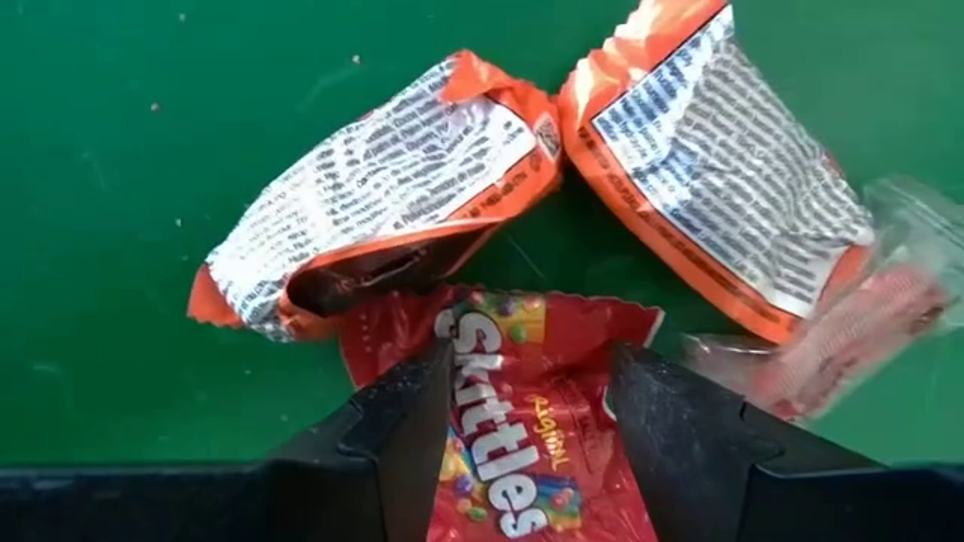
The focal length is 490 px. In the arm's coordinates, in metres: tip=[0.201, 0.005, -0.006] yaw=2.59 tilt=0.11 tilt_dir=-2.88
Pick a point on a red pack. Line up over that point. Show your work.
Red pack: pixel (536, 484)
Going straight down, the gripper lands at: (531, 361)
Offset right in the image ≈ 0.000 m
Offset up in the image ≈ -0.026 m
Image right, in the arm's axes = (cos(yaw), sin(yaw)) = (cos(2.59), sin(2.59)) = (-0.852, 0.524)
Image up, in the arm's axes = (-sin(yaw), cos(yaw)) = (-0.524, -0.852)
Move = offset right × image right + offset up × image up = 0.000 × (-0.852, 0.524) + (-0.026) × (-0.524, -0.852) = (0.014, 0.022) m
Target = tip + move = (0.201, 0.005) + (0.014, 0.022) = (0.215, 0.027) m
Length of the move = √(0.014² + 0.022²) = 0.026 m
Lined up already (within 0.02 m)? 0.026 ≥ 0.02, so no
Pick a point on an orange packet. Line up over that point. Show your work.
Orange packet: pixel (369, 220)
Going straight down, the gripper lands at: (531, 361)
Offset right in the image ≈ -0.031 m
Offset up in the image ≈ 0.035 m
Image right, in the arm's axes = (cos(yaw), sin(yaw)) = (cos(2.59), sin(2.59)) = (-0.852, 0.524)
Image up, in the arm's axes = (-sin(yaw), cos(yaw)) = (-0.524, -0.852)
Move = offset right × image right + offset up × image up = -0.031 × (-0.852, 0.524) + 0.035 × (-0.524, -0.852) = (0.008, -0.046) m
Target = tip + move = (0.201, 0.005) + (0.008, -0.046) = (0.209, -0.041) m
Length of the move = √(0.008² + (-0.046)²) = 0.047 m
Lined up already (within 0.02 m)? 0.047 ≥ 0.02, so no
